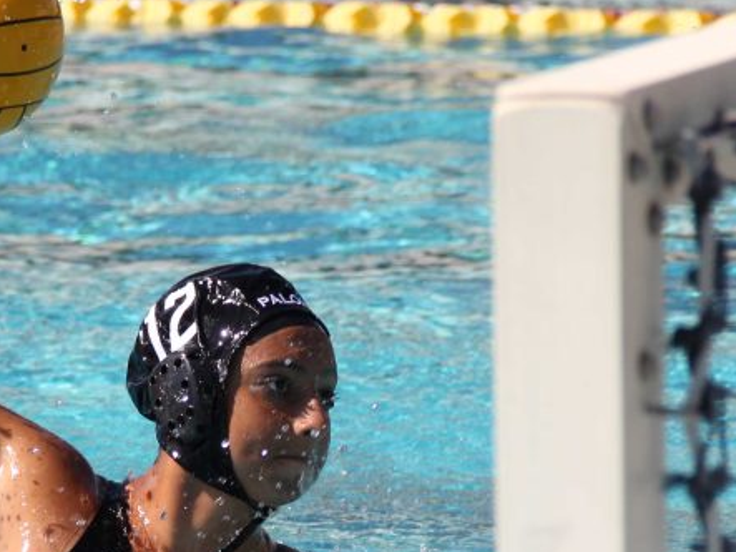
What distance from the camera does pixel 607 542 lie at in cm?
267

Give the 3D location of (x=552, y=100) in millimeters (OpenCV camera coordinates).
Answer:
(112, -107, 2611)

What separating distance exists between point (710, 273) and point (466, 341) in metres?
6.32

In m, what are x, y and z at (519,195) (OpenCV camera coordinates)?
(0.09, -0.05, 2.62)

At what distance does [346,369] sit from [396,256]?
3.55 ft

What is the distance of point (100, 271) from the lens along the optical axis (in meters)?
9.90

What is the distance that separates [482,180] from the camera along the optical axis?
10.9m

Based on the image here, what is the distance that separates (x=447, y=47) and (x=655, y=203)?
10304 millimetres

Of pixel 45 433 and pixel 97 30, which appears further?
pixel 97 30

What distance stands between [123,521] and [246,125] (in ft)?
20.2

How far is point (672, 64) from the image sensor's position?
282 cm

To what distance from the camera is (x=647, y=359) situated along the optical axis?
2.71 meters

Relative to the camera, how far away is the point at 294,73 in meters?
12.6

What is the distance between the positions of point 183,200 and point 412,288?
1174 millimetres

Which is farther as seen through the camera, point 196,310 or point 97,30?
point 97,30

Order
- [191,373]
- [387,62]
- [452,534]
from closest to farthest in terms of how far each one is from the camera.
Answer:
[191,373] < [452,534] < [387,62]

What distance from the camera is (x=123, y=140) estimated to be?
452 inches

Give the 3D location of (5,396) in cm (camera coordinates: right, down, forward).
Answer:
(-75, 25, 887)

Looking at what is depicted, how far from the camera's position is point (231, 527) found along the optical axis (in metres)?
5.52

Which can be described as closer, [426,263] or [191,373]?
[191,373]

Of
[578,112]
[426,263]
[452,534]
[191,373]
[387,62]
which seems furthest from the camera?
[387,62]

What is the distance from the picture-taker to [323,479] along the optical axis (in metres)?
8.22

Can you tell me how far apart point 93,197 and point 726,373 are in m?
2.46
